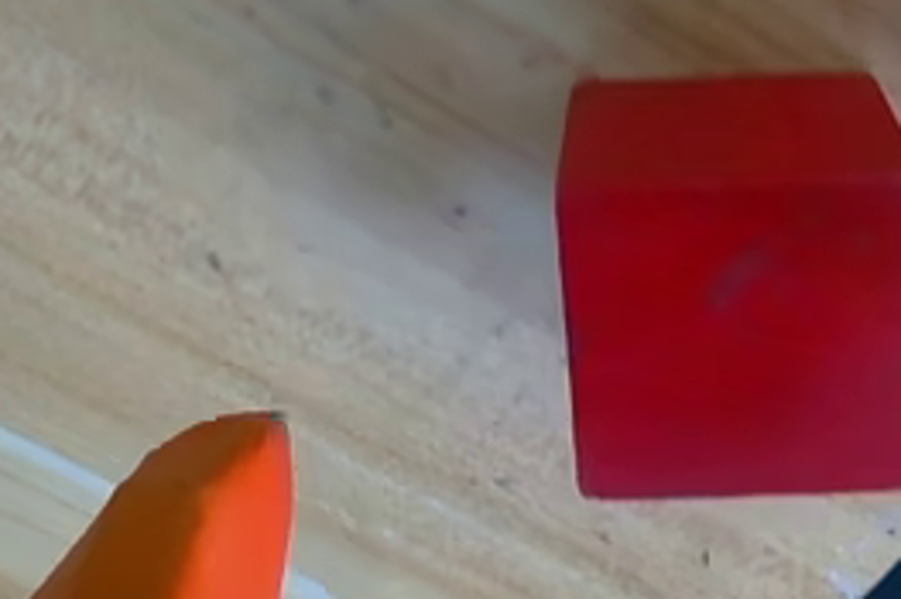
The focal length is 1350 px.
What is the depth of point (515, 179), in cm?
18.7
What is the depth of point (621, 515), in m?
0.213
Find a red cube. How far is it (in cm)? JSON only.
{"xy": [741, 220], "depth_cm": 14.4}
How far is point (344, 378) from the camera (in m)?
0.203
